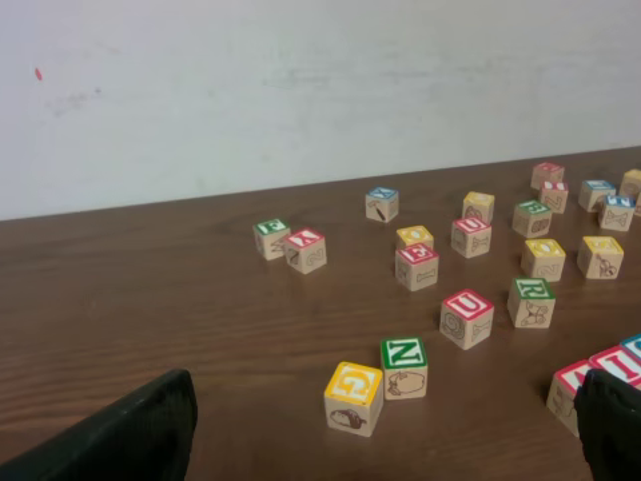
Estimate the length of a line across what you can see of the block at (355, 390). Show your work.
Actual size ~ 4.0 cm
Edge pixels: (346, 430), (362, 366)
Apparent size = sqrt((362 - 346)**2 + (430 - 366)**2) = 66 px
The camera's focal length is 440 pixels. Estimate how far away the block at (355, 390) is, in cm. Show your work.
Depth = focal length * actual size / apparent size = 440 * 4.0 / 66 = 26.7 cm
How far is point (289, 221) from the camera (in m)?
0.524
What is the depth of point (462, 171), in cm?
65.3
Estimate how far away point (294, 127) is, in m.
0.578
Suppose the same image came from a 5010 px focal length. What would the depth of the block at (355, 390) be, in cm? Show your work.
Depth = focal length * actual size / apparent size = 5010 * 4.0 / 66 = 303.6 cm
